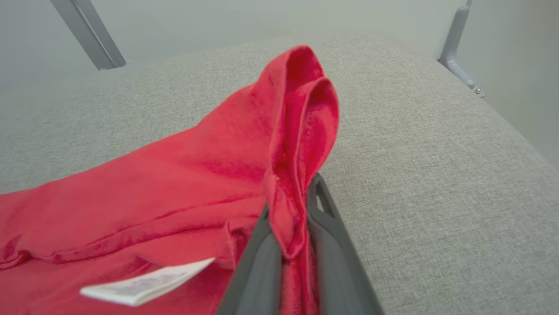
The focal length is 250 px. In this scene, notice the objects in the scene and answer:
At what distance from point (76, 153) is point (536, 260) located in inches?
14.47

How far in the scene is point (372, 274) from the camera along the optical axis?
147mm

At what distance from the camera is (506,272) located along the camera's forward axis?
0.468 ft

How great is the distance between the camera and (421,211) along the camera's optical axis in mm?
171

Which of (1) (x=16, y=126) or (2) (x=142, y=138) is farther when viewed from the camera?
(1) (x=16, y=126)

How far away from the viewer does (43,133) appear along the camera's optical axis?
26.5cm

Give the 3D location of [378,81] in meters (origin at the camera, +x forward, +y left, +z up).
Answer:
(0.276, -0.110, 0.085)

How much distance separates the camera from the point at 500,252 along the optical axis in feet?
0.493

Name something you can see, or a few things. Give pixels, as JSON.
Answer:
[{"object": "red cloth", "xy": [290, 182]}, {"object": "white label", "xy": [141, 287]}]

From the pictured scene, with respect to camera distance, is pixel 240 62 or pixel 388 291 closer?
pixel 388 291

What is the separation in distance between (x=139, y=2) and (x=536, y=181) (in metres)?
0.748

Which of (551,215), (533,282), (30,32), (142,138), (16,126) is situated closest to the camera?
(533,282)

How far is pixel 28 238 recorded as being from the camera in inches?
6.25

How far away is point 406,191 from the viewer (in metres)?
0.182

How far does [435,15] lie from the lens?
2.327 ft

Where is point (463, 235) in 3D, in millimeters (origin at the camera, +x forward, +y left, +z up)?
(159, -121, -51)

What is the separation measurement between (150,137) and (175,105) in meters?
0.050

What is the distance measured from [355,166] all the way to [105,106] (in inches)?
10.94
